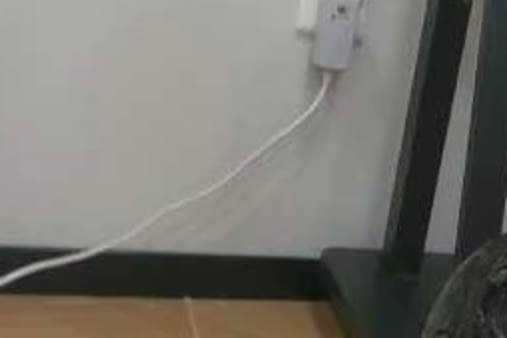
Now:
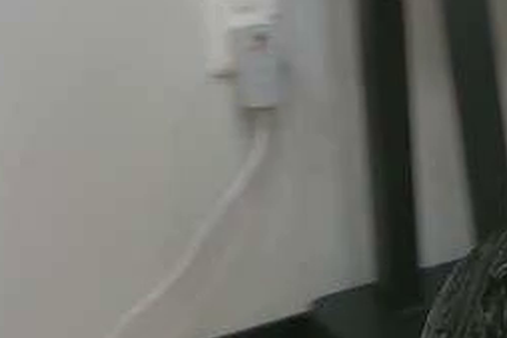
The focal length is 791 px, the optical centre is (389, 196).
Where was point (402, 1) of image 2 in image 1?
[468, 9]
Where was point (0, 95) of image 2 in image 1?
out of view
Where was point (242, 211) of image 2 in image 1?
[287, 153]
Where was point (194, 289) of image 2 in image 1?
[229, 206]
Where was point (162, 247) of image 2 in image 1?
[212, 162]
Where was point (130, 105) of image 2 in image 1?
[219, 36]
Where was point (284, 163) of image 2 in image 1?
[334, 123]
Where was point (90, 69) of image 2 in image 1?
out of view
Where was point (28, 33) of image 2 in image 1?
out of view
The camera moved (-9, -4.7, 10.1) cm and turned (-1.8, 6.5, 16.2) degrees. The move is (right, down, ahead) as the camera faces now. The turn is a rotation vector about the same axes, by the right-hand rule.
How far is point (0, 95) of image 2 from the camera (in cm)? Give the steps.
In image 1: out of view, so can't triangulate
Estimated depth ≈ 71.4 cm
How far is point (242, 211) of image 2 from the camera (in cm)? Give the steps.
In image 1: (287, 153)
Lens distortion: small
With the camera's turn undone = (287, 153) rotated by (1.8, -6.5, -16.2) degrees = (183, 171)
Parallax in x = 183 - 242 = -59 px
Pixels from centre = 183 - 389 = -206 px
Depth = (focal length × move right - pixels from centre × move ahead) / parallax = (791 × (-9) - (-206) × 10.1) / (-59) = (-7119 - (-2080.6)) / (-59) = -5038.4 / (-59) = 85.4 cm
